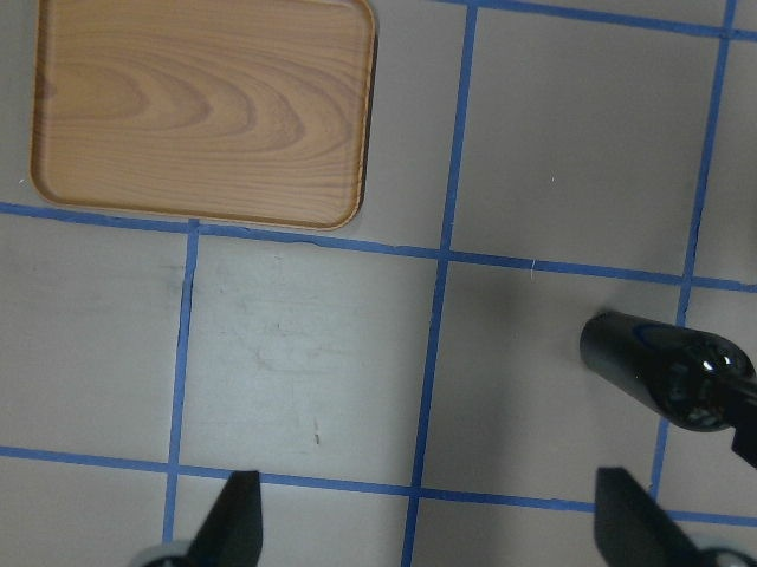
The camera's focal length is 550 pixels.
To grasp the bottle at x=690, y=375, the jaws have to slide right.
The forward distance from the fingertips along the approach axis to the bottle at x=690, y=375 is 0.211 meters.
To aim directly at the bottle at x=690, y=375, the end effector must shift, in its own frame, down.
